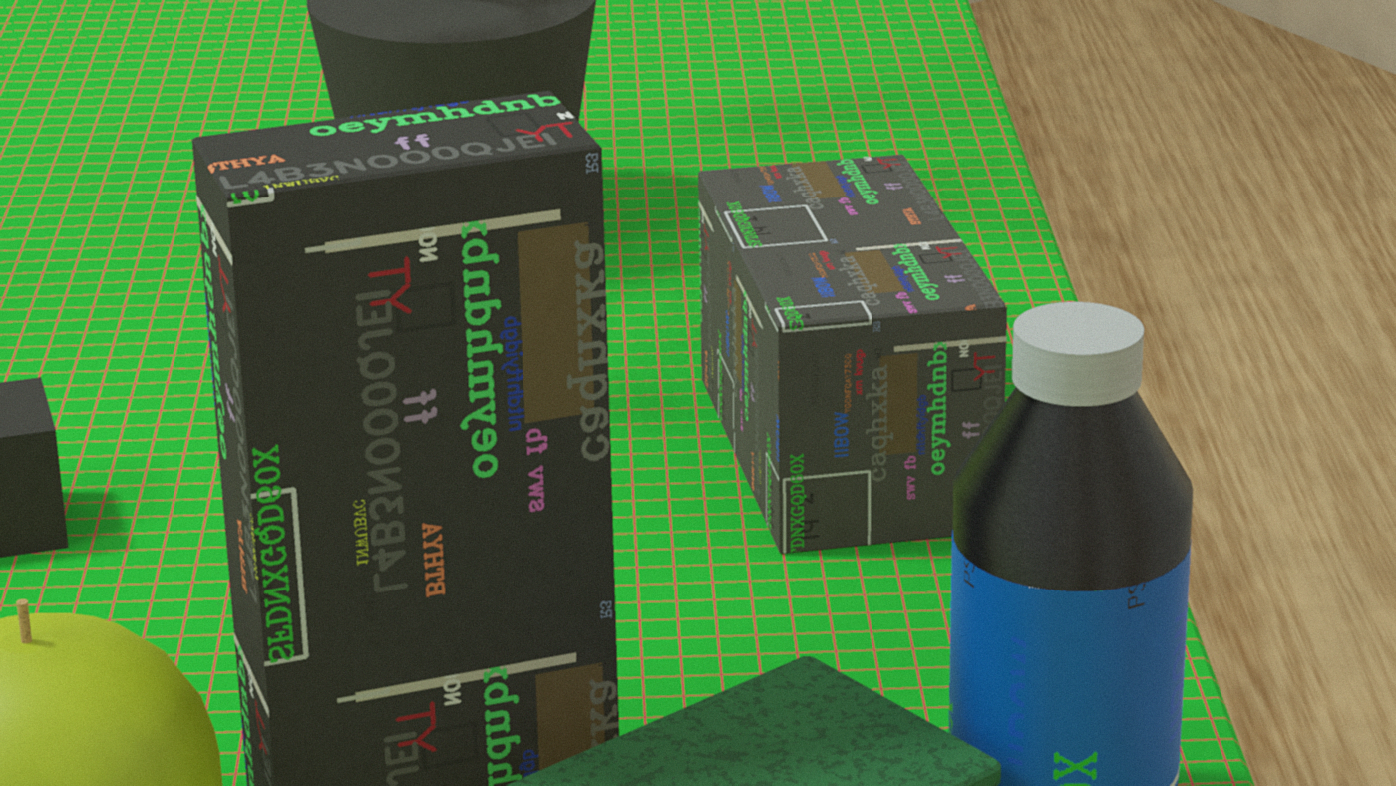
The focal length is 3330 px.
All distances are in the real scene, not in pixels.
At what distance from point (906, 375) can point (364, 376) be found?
0.736 feet

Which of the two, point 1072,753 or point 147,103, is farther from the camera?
point 147,103

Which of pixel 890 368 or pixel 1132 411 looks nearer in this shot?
pixel 1132 411

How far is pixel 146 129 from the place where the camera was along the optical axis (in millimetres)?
1288

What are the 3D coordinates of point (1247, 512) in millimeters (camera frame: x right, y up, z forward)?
(496, -108, 3008)

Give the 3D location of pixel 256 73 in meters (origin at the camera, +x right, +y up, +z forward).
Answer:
(-0.178, 0.129, 1.344)

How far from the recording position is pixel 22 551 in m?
0.97

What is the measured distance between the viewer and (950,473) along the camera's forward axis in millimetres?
959

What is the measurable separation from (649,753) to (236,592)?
10.9 cm

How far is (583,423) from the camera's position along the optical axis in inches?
31.04

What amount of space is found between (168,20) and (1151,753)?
73.6 cm

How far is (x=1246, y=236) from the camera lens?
3.60m

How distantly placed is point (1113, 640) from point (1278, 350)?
8.516 feet

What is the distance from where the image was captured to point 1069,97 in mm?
4001

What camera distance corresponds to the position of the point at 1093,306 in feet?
2.57

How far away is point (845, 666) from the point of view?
90.1 cm

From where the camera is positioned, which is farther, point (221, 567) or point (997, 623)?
point (221, 567)
